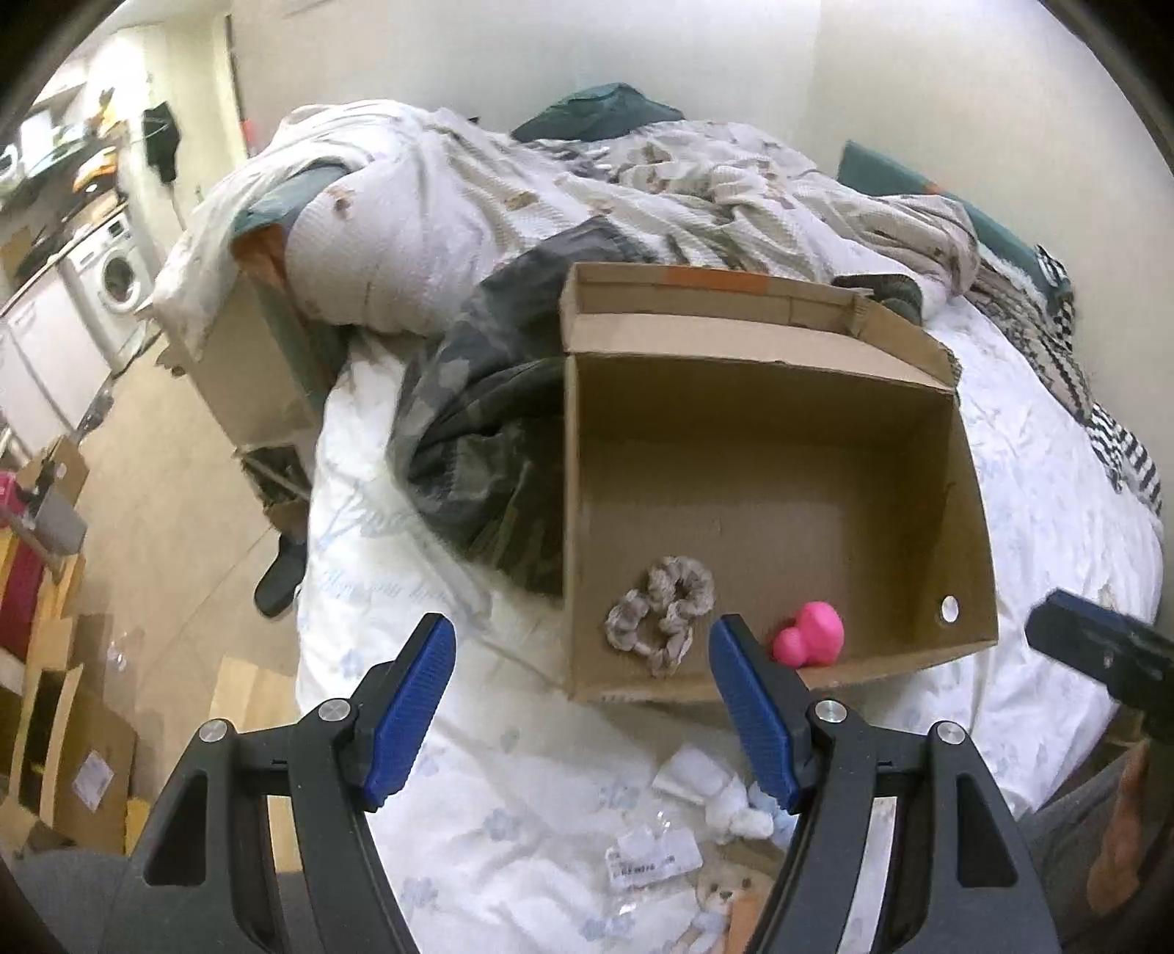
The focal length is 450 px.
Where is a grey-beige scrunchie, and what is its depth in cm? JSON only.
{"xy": [661, 613], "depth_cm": 28.9}
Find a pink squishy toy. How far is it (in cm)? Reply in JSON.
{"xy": [809, 635], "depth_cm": 25.4}
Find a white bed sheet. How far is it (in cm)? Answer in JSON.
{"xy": [353, 558], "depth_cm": 32.3}
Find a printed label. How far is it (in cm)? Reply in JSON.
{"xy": [650, 863], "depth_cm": 20.1}
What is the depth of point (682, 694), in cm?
19.2
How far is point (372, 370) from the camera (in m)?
0.45
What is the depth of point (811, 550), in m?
0.31
